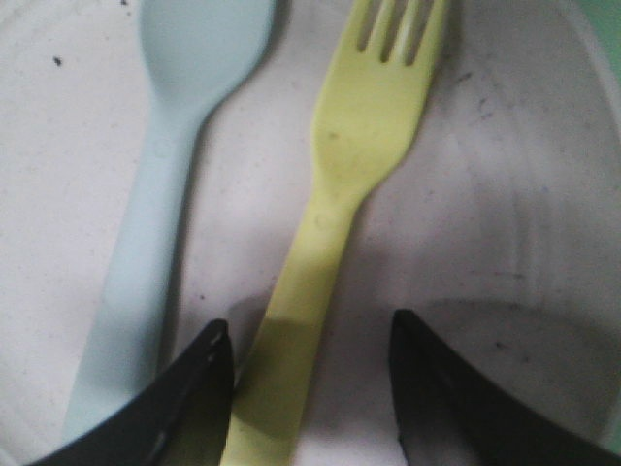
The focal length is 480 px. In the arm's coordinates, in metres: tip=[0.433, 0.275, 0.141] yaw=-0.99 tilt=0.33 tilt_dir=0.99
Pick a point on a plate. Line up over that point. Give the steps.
Plate: pixel (490, 233)
Where the gripper would land: (319, 352)
Offset right in the image ≈ 0.042 m
Offset up in the image ≈ 0.027 m
Image right, in the arm's axes = (cos(yaw), sin(yaw)) = (cos(-0.99), sin(-0.99)) = (0.549, -0.836)
Image up, in the arm's axes = (-sin(yaw), cos(yaw)) = (0.836, 0.549)
Move = offset right · image right + offset up · image up = 0.042 · (0.549, -0.836) + 0.027 · (0.836, 0.549) = (0.046, -0.020) m
Goal = tip + move = (0.433, 0.275) + (0.046, -0.020) = (0.479, 0.255) m
Length of the move = √(0.046² + (-0.020)²) = 0.050 m
Already lined up (within 0.02 m)? 0.050 ≥ 0.02, so no
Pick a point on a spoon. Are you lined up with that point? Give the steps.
Spoon: pixel (204, 46)
Where the gripper would land: (319, 352)
Offset right in the image ≈ -0.025 m
Offset up in the image ≈ 0.073 m
Image right, in the arm's axes = (cos(yaw), sin(yaw)) = (cos(-0.99), sin(-0.99)) = (0.549, -0.836)
Image up, in the arm's axes = (-sin(yaw), cos(yaw)) = (0.836, 0.549)
Move = offset right · image right + offset up · image up = -0.025 · (0.549, -0.836) + 0.073 · (0.836, 0.549) = (0.047, 0.061) m
Goal = tip + move = (0.433, 0.275) + (0.047, 0.061) = (0.480, 0.336) m
Length of the move = √(0.047² + 0.061²) = 0.077 m
Lined up (within 0.02 m)? 0.077 ≥ 0.02, so no
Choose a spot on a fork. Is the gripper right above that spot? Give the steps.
Fork: pixel (378, 80)
Where the gripper would land: (319, 352)
Offset right in the image ≈ 0.016 m
Offset up in the image ≈ 0.064 m
Image right, in the arm's axes = (cos(yaw), sin(yaw)) = (cos(-0.99), sin(-0.99)) = (0.549, -0.836)
Image up, in the arm's axes = (-sin(yaw), cos(yaw)) = (0.836, 0.549)
Move = offset right · image right + offset up · image up = 0.016 · (0.549, -0.836) + 0.064 · (0.836, 0.549) = (0.062, 0.022) m
Goal = tip + move = (0.433, 0.275) + (0.062, 0.022) = (0.495, 0.297) m
Length of the move = √(0.062² + 0.022²) = 0.066 m
Lined up (within 0.02 m)? 0.066 ≥ 0.02, so no
